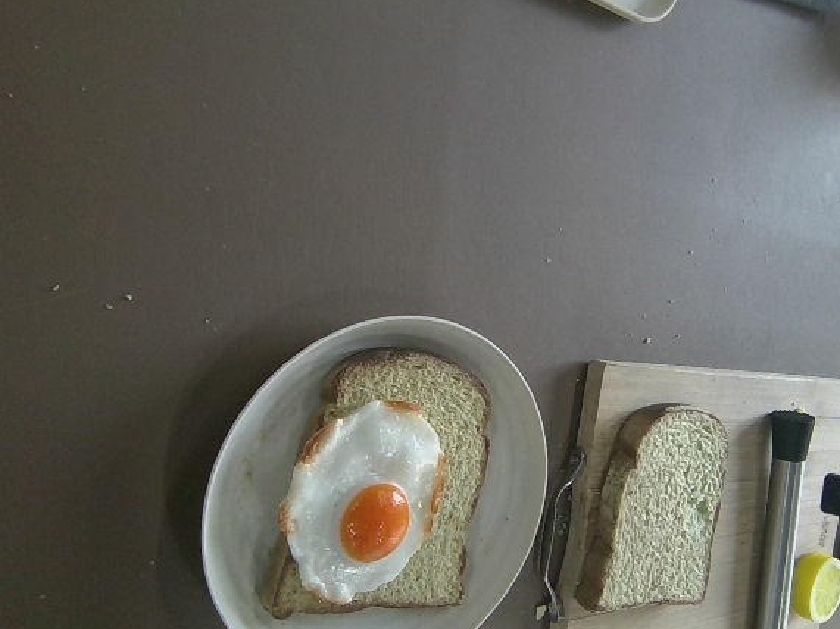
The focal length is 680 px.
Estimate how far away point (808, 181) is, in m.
0.577
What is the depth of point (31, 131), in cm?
27.8
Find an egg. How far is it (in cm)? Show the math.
Pixel: (358, 512)
Edges: (287, 538), (444, 460)
Span in pixels = √((444 - 287)² + (538 - 460)²) = 175 px
True span ≈ 8.8 cm
Depth = focal length · true span / span in pixels = 680 · 8.8 / 175 = 34.2 cm
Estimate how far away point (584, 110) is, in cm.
43.7
